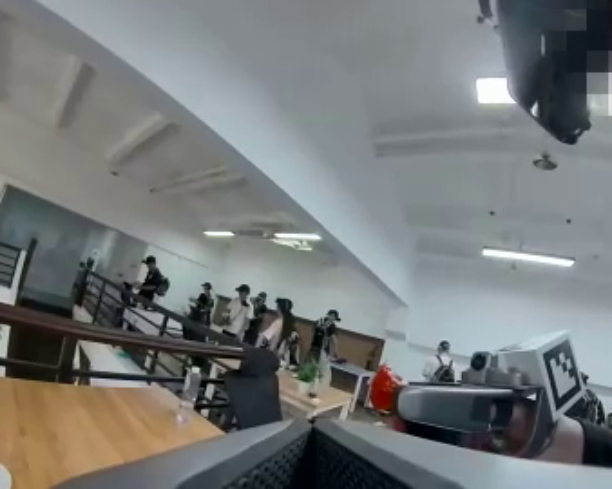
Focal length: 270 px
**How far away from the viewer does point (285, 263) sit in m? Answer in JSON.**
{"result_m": 5.49}

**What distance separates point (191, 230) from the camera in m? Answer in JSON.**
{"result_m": 6.03}

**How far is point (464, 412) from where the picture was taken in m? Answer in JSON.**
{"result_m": 0.18}

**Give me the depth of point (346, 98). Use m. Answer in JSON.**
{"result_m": 2.25}

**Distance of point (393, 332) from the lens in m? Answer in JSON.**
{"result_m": 4.02}

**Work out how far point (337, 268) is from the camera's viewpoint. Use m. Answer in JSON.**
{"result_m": 4.92}

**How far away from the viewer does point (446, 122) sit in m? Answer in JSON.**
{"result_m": 2.23}

